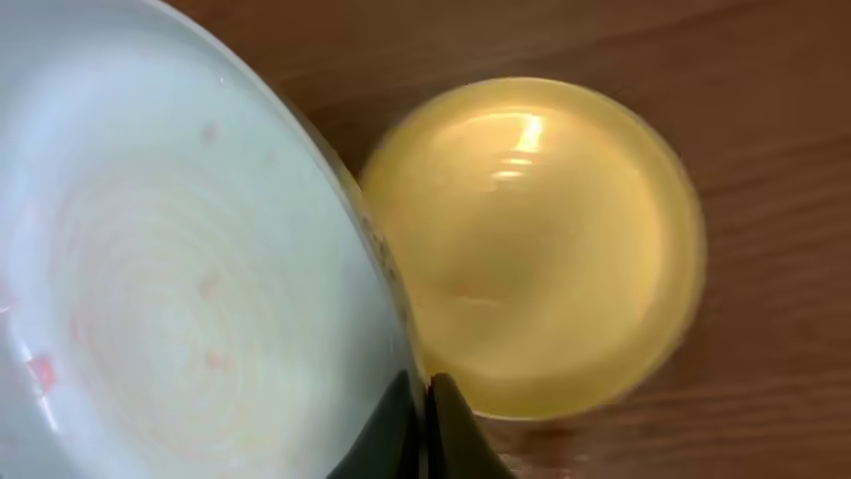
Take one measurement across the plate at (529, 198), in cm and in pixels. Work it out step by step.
True size ≈ 18.6 cm
Opposite edges: (492, 80), (597, 403)
Apparent size = sqrt((597 - 492)^2 + (403 - 80)^2) = 340 px
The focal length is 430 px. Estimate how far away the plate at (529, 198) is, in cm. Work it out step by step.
Distance = focal length * true size / apparent size = 430 * 18.6 / 340 = 23.5 cm
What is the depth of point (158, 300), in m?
0.12
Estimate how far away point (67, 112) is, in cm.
11.4
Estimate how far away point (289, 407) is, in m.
0.11
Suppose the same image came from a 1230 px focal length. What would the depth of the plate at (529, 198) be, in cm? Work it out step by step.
Distance = focal length * true size / apparent size = 1230 * 18.6 / 340 = 67.3 cm
